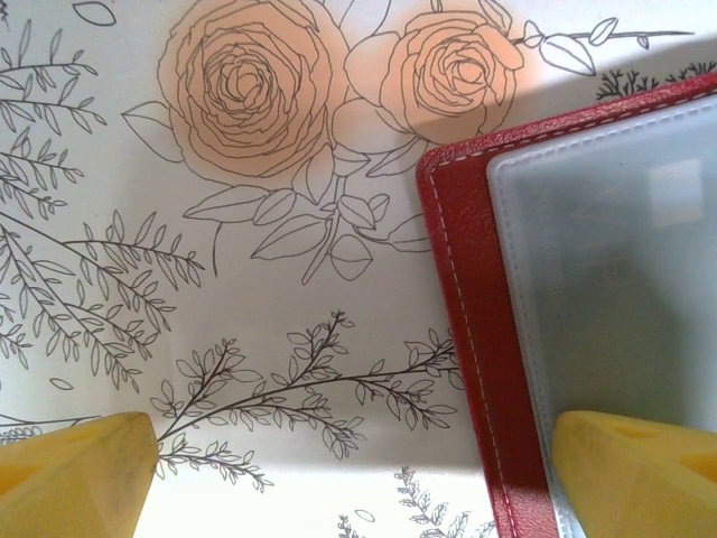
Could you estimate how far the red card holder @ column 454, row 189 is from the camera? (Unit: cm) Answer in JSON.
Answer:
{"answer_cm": 8.4}
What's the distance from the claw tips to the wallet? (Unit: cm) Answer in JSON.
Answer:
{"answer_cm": 5.9}
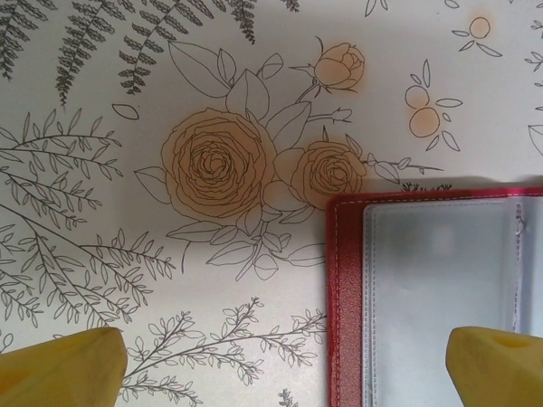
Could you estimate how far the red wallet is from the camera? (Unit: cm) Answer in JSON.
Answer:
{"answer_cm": 13.5}
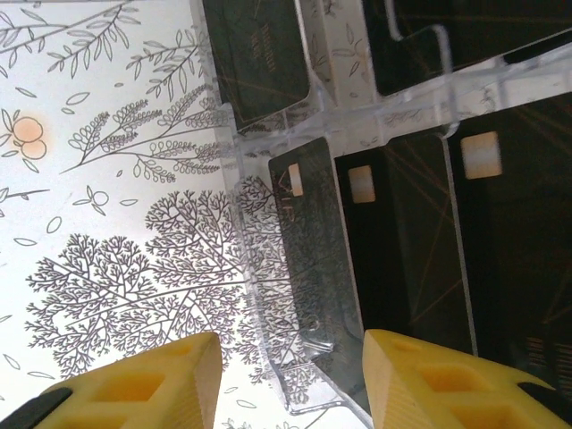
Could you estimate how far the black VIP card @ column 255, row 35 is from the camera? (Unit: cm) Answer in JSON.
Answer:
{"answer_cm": 11.3}
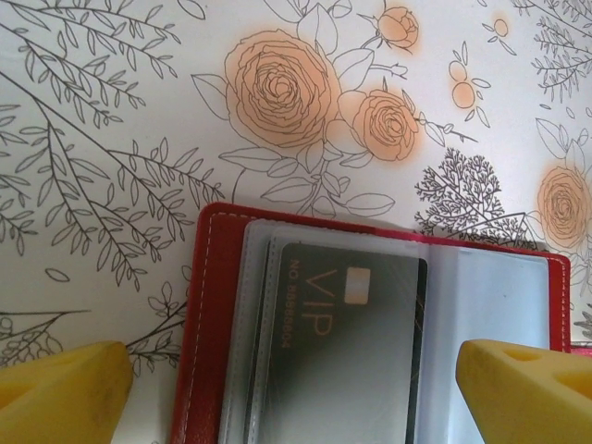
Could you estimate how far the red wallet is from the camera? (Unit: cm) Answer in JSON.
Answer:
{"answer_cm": 10.2}
